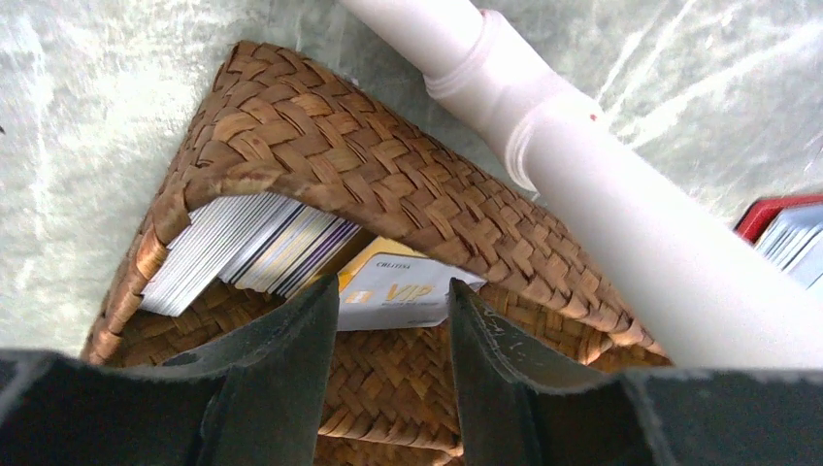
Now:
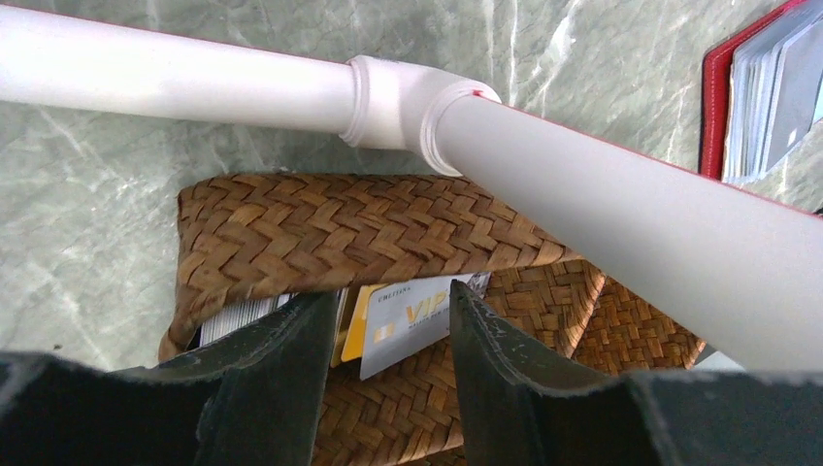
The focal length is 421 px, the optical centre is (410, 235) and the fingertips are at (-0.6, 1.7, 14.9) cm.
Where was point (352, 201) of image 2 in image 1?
[416, 154]
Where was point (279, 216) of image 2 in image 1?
[344, 127]
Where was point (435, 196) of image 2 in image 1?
[487, 194]
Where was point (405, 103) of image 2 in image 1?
[511, 91]
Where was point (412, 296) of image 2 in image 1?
[406, 276]
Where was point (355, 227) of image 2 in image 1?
[415, 182]
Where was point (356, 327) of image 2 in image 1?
[341, 279]
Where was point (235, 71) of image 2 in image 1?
out of view
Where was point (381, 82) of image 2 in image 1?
[502, 55]
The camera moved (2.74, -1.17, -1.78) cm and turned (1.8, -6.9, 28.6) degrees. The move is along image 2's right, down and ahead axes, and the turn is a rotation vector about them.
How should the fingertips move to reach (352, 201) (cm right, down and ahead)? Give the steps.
Same point in image 1: (416, 154)
Lens distortion: small
Corrected for the turn = (416, 154) rotated by (-1.8, 6.9, -28.6) degrees = (428, 161)
Parallax in x = 428 - 352 = 76 px
Pixels from centre = 428 - 410 = 18 px
Depth = (focal length · move right - pixels from centre · move ahead) / parallax = (421 · 2.74 - 18 · (-1.78)) / 76 = (1153.54 - (-32.04)) / 76 = 1185.58 / 76 = 15.6 cm
Right of the camera = (x - centre x) · depth / focal length = (352 - 410) · 15.6 / 421 = -2.1 cm
Down from the camera = (y - centre y) · depth / focal length = (201 - 235) · 15.6 / 421 = -1.3 cm
From the fingertips = (right, down, depth) - fingertips = (-2.1, -1.3, 15.6) - (-0.6, 1.7, 14.9) = (-1.5, -3.0, 0.7) cm
Between the fingers? no
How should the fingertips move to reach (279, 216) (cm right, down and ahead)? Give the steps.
Same point in image 1: (344, 127)
Lens distortion: small
Corrected for the turn = (344, 127) rotated by (-1.8, 6.9, -28.6) degrees = (354, 174)
Parallax in x = 354 - 279 = 75 px
Pixels from centre = 354 - 410 = -56 px
Depth = (focal length · move right - pixels from centre · move ahead) / parallax = (421 · 2.74 - (-56) · (-1.78)) / 75 = (1153.54 - 99.68) / 75 = 1053.86 / 75 = 14.1 cm
Right of the camera = (x - centre x) · depth / focal length = (279 - 410) · 14.1 / 421 = -4.4 cm
Down from the camera = (y - centre y) · depth / focal length = (216 - 235) · 14.1 / 421 = -0.6 cm
From the fingertips = (right, down, depth) - fingertips = (-4.4, -0.6, 14.1) - (-0.6, 1.7, 14.9) = (-3.8, -2.3, -0.8) cm
Between the fingers? no
